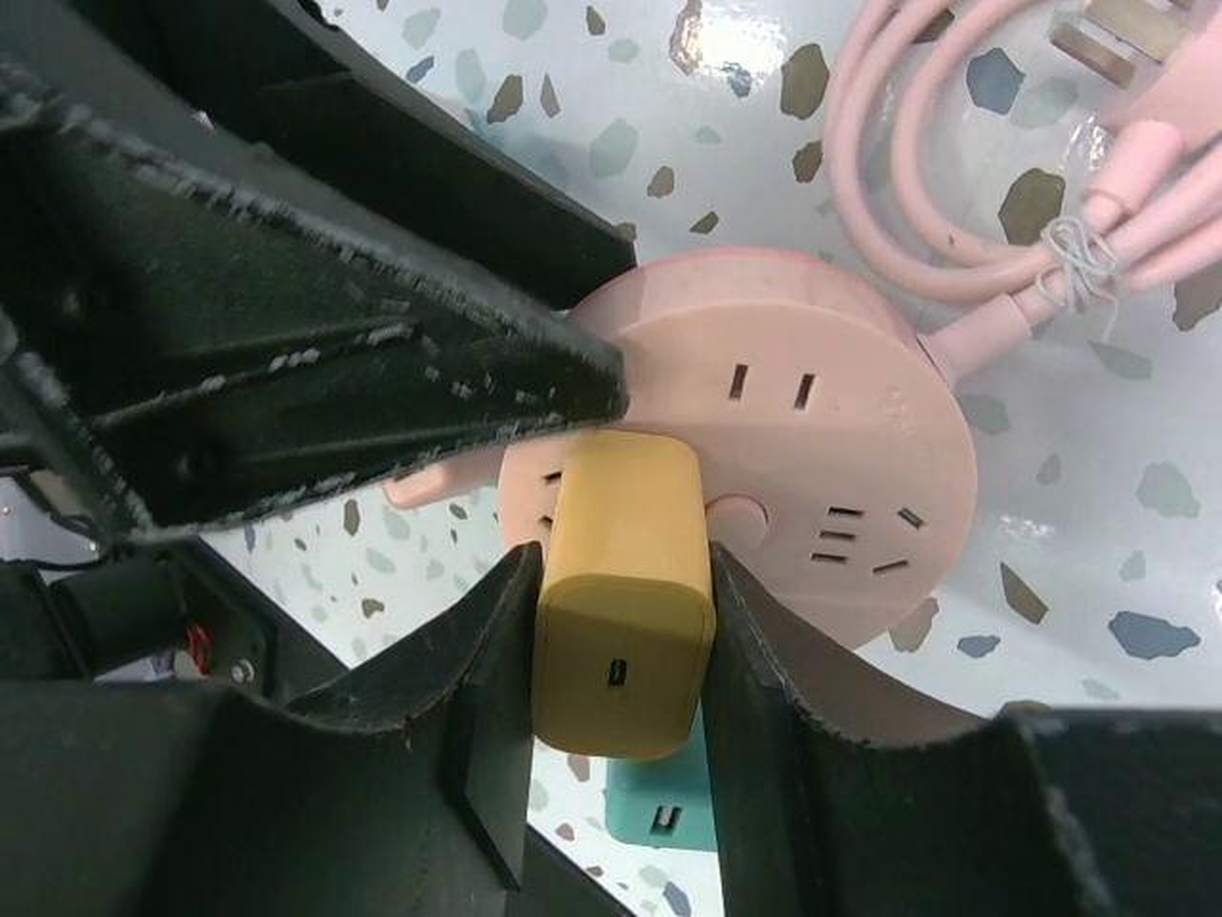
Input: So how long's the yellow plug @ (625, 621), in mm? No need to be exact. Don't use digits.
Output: Fifty-six millimetres
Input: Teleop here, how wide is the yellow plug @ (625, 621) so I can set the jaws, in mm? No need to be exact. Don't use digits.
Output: Twenty-six millimetres
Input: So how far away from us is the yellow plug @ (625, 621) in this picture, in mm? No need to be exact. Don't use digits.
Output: One hundred fifteen millimetres
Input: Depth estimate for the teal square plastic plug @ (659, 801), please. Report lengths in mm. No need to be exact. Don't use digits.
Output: One hundred forty-one millimetres
